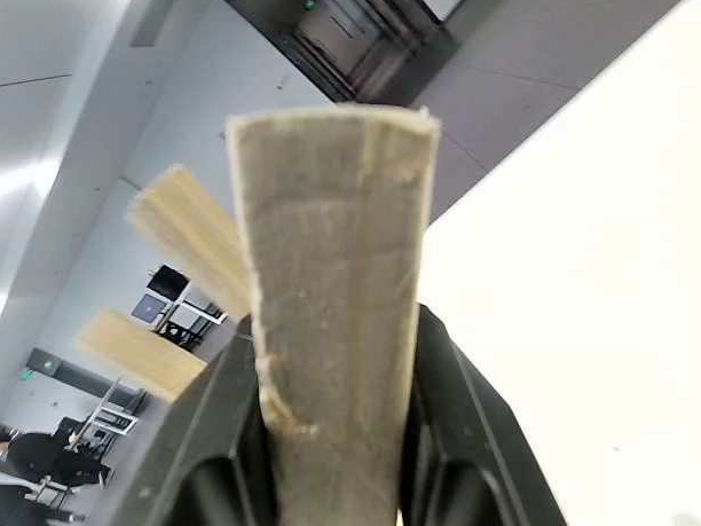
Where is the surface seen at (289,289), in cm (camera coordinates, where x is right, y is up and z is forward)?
(-1.0, -0.4, 5.5)

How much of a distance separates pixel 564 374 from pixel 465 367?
0.177 metres

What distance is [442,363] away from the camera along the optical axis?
6.4 centimetres

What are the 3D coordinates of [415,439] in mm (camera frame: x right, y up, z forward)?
(11, -30, 57)

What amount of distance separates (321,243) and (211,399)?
0.032 metres

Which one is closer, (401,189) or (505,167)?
(401,189)

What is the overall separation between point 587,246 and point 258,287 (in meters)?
0.256

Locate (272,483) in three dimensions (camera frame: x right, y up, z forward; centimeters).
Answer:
(-1.4, -4.0, 6.1)

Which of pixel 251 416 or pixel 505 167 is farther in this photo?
pixel 505 167

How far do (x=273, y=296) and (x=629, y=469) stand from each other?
0.189 meters

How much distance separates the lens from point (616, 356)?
0.606ft

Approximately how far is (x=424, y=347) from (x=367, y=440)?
0.065 feet

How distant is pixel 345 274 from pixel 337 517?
0.048 meters

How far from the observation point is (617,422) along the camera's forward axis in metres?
0.166

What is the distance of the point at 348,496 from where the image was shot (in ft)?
0.205

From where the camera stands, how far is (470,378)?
0.062m

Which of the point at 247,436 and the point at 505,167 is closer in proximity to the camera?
the point at 247,436

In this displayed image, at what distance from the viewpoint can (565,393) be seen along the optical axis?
0.635ft

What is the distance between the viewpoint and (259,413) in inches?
2.24

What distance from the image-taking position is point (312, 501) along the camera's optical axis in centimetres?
6.2

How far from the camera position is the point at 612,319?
19.9 centimetres
